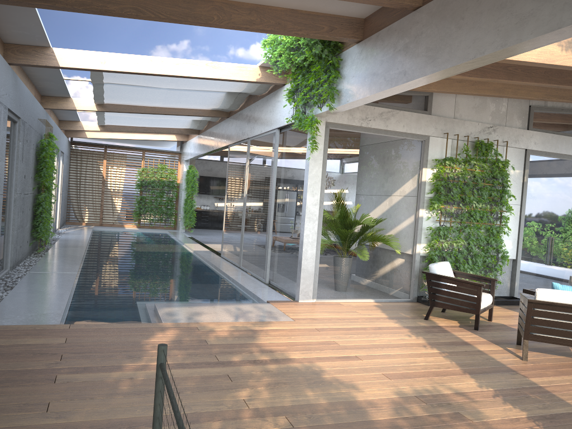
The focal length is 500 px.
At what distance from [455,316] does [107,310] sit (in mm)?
4722

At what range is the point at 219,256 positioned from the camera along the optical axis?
12238mm

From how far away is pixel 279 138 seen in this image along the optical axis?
877 centimetres

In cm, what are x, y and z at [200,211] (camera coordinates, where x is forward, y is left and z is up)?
(2130, 366, 13)

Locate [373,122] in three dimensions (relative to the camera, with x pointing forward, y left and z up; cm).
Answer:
(747, -132, 139)

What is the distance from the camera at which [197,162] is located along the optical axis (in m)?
21.7

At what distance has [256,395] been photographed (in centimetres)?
367

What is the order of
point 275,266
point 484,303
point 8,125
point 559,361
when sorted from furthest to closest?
point 275,266
point 8,125
point 484,303
point 559,361

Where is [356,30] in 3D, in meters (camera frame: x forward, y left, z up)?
(5.83, -0.83, 2.17)

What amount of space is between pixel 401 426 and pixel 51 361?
2804 millimetres

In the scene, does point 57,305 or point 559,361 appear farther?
point 57,305

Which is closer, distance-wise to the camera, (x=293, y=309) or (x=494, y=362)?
(x=494, y=362)

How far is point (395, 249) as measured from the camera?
778cm

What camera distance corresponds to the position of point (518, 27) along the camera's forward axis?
11.7ft

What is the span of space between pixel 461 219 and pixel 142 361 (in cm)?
556

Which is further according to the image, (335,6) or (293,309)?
(293,309)

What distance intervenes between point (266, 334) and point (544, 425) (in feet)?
9.03

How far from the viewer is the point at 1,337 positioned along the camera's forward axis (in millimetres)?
4599

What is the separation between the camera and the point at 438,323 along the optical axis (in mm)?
6522

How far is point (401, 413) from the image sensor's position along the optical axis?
11.7 ft

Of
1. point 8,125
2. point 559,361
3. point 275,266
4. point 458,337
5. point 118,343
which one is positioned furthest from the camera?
point 275,266

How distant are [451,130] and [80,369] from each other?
21.1 feet

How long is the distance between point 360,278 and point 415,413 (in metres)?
4.06
